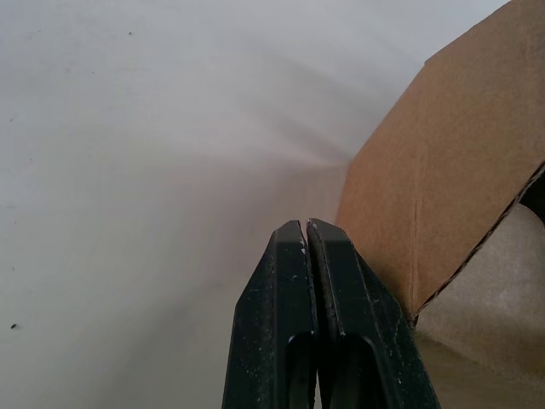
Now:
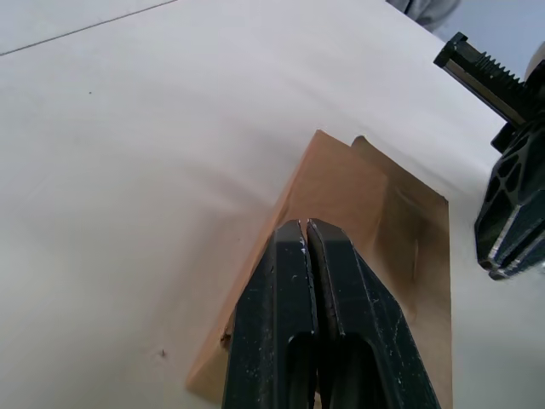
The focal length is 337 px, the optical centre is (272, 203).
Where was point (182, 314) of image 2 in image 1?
hidden
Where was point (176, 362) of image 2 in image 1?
hidden
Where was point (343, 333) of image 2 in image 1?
on the gripper
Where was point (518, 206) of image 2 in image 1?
out of view
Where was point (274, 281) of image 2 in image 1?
on the gripper
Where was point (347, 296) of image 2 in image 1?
on the gripper
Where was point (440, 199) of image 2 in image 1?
out of view
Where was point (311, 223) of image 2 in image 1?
on the gripper
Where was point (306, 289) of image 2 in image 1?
on the gripper
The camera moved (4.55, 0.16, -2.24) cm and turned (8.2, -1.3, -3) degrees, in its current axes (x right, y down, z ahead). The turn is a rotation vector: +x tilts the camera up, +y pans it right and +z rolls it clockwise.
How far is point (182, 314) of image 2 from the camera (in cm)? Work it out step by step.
Match in image 1: hidden, so can't triangulate
Depth ~ 12.9 cm
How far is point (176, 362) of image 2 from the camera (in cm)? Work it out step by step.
Match in image 1: hidden, so can't triangulate
Depth ~ 11.7 cm
